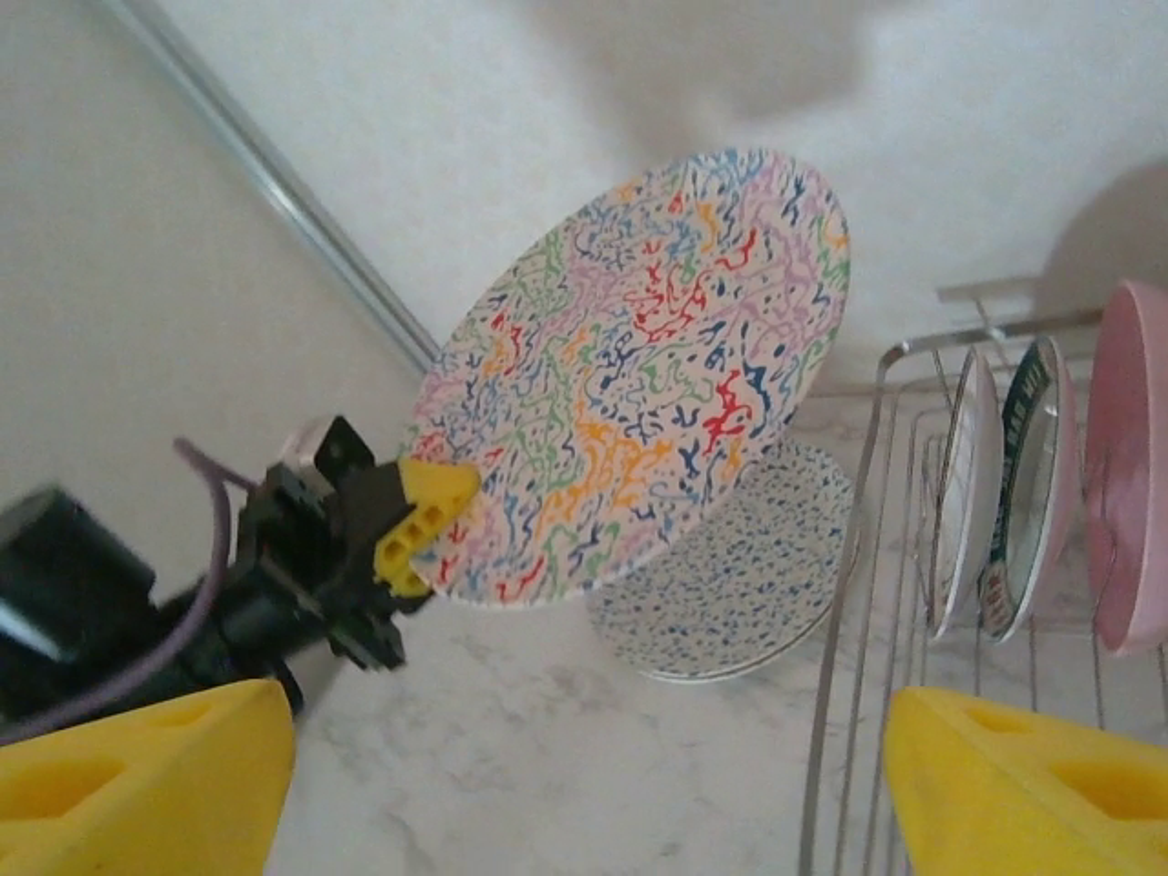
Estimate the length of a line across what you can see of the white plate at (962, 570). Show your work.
Actual size: about 14.7 cm
Opposite edges: (952, 621), (986, 363)
Apparent size = sqrt((986 - 952)^2 + (621 - 363)^2) = 260 px
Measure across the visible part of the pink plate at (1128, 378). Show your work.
Actual size: about 18.3 cm
Opposite edges: (1126, 281), (1126, 652)
Apparent size = 652 - 281 = 371 px
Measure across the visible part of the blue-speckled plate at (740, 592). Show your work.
Actual size: about 22.6 cm
Opposite edges: (634, 666), (852, 492)
Apparent size = sqrt((852 - 634)^2 + (666 - 492)^2) = 279 px
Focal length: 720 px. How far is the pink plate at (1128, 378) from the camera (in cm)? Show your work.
Distance from the camera = focal length * actual size / apparent size = 720 * 18.3 / 371 = 35.5 cm
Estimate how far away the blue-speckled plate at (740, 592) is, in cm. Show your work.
Distance from the camera = focal length * actual size / apparent size = 720 * 22.6 / 279 = 58.3 cm
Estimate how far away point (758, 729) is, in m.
0.508
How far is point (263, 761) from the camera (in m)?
0.087
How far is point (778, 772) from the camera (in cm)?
48.0
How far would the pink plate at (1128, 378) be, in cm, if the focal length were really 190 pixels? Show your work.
Distance from the camera = focal length * actual size / apparent size = 190 * 18.3 / 371 = 9.4 cm
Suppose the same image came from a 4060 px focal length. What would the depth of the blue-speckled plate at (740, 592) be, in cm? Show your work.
Distance from the camera = focal length * actual size / apparent size = 4060 * 22.6 / 279 = 328.9 cm
